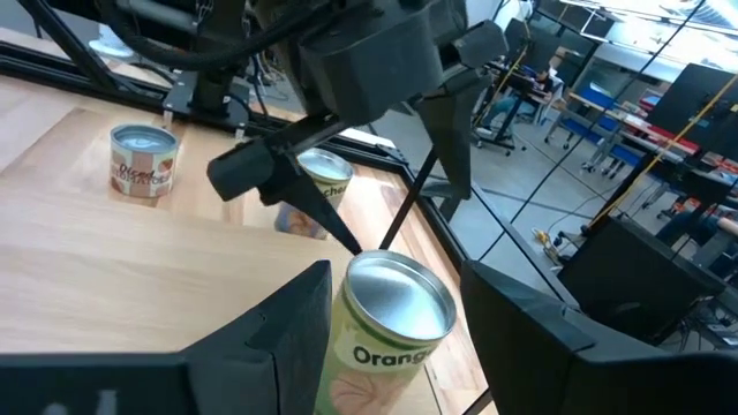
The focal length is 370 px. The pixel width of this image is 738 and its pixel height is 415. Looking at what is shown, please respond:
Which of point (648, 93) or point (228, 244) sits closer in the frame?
point (228, 244)

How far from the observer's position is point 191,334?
25.2cm

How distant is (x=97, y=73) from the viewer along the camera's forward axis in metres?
0.524

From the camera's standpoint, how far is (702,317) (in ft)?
6.394

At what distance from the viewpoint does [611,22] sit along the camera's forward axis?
4.128m

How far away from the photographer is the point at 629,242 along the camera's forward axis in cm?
193.7

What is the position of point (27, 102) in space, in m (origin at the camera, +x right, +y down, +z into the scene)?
(-0.431, -0.137, 0.469)

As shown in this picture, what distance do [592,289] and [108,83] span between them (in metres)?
2.336

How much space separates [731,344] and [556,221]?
145.5cm

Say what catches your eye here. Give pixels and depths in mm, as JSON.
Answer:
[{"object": "upright can", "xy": [386, 329], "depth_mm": 192}]

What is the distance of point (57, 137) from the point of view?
1.422 feet

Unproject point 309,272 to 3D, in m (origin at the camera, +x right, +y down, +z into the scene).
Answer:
(-0.015, 0.016, 0.095)

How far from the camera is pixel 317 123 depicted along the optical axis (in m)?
0.208

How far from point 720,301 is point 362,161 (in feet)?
7.107

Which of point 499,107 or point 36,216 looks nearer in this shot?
point 36,216

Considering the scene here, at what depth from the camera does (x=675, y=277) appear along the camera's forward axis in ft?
5.678

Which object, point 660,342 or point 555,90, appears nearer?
point 660,342

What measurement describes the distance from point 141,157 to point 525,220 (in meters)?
3.015
